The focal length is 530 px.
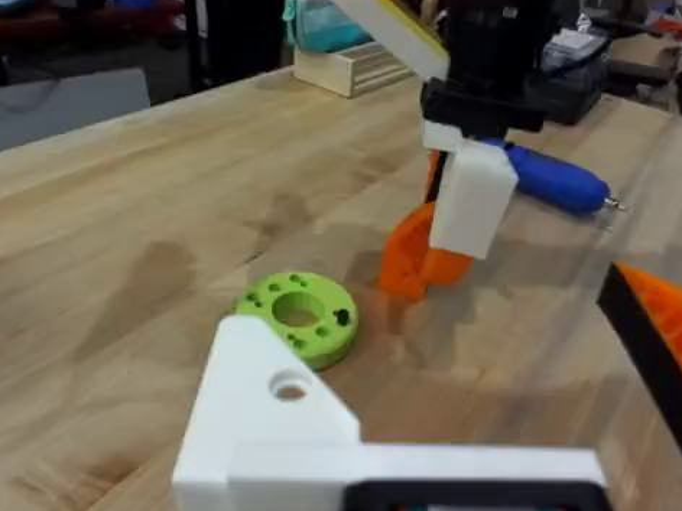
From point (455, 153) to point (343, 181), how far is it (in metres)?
0.291

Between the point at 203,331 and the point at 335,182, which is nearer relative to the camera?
the point at 203,331

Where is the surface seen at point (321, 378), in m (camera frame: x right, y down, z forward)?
(-0.013, 0.085, 0.360)

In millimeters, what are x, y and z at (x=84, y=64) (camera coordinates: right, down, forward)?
(-730, -545, 1524)

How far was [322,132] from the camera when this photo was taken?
2.213 ft

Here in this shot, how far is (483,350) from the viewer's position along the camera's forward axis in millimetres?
394

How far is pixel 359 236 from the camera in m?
0.499

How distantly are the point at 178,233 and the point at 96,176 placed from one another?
13.5 cm

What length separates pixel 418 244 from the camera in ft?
1.330

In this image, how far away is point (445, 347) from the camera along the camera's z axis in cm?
39.4

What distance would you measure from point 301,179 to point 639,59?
1.439 metres

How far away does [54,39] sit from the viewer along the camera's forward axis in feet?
4.392

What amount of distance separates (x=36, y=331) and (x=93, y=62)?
140.6 cm

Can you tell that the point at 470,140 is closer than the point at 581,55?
Yes

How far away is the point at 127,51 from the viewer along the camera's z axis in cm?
321.0

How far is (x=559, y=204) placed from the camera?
0.560m

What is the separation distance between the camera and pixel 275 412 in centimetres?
10.4

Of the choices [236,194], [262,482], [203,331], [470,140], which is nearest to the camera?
[262,482]

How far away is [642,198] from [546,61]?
26.3cm

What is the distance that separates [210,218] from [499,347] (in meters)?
0.285

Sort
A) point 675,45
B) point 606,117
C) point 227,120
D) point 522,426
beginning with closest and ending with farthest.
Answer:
1. point 522,426
2. point 227,120
3. point 606,117
4. point 675,45

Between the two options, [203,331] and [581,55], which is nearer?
[203,331]

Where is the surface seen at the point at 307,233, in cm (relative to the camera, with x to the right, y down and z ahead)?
(-3.2, -2.1, 49.5)
